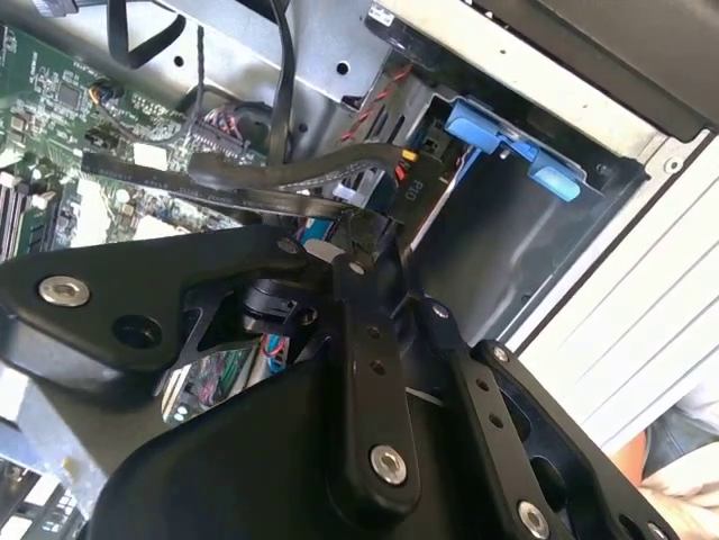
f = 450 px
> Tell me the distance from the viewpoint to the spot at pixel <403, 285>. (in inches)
Depth: 5.1 in.
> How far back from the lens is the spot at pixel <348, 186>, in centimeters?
20.0 cm.
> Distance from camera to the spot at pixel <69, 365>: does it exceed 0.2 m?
No.
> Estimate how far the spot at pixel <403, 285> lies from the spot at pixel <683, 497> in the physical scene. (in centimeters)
Somewhere around 71.0 cm.
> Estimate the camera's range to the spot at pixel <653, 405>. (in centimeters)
It's about 40.0 cm away.
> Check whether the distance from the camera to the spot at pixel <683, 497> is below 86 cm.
Yes.
